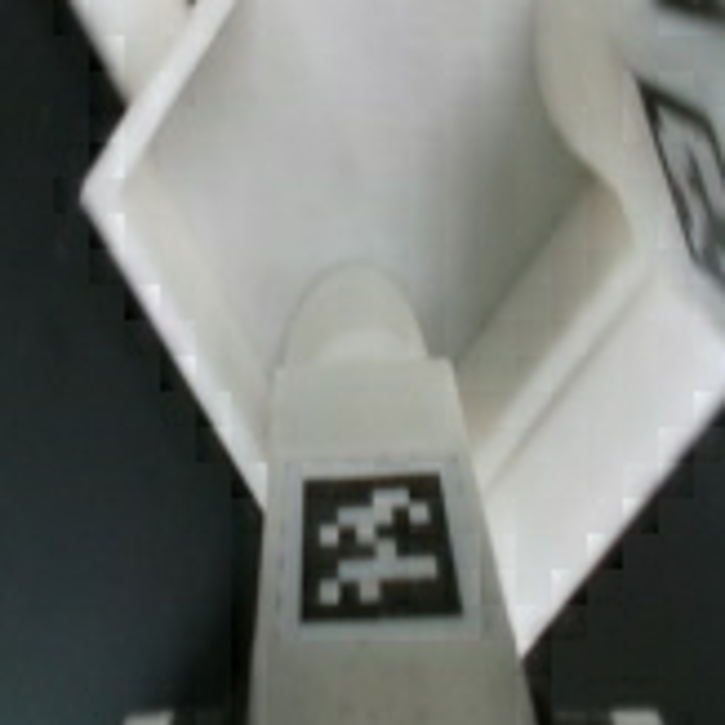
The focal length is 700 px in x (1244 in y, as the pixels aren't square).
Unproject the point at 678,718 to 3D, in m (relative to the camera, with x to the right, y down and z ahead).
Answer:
(0.080, 0.051, 0.181)

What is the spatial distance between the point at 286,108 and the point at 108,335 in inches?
1.86

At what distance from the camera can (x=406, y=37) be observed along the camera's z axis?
0.142m

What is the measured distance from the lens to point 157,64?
12.3 centimetres

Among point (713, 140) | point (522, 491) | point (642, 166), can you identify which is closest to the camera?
point (713, 140)

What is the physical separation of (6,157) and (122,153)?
40mm

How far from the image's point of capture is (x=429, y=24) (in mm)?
141

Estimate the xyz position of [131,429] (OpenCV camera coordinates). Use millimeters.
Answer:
(-51, 8, 154)

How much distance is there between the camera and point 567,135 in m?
0.141

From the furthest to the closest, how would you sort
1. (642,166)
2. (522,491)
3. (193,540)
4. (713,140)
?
(193,540), (522,491), (642,166), (713,140)

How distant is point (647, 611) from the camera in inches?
6.84

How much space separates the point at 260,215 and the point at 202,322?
0.022 m

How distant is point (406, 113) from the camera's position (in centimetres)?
14.4

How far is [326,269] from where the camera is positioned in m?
0.149

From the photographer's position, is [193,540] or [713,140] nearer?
[713,140]

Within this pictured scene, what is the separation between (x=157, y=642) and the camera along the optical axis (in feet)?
0.538

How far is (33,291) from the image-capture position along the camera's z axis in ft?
0.479

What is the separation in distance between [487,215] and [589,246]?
0.022 meters

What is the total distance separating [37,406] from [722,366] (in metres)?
0.137

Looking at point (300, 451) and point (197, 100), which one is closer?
point (300, 451)

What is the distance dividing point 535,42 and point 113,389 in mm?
97

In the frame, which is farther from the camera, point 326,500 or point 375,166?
point 375,166

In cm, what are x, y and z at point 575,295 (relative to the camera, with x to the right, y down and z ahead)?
(4.0, -0.7, 13.3)
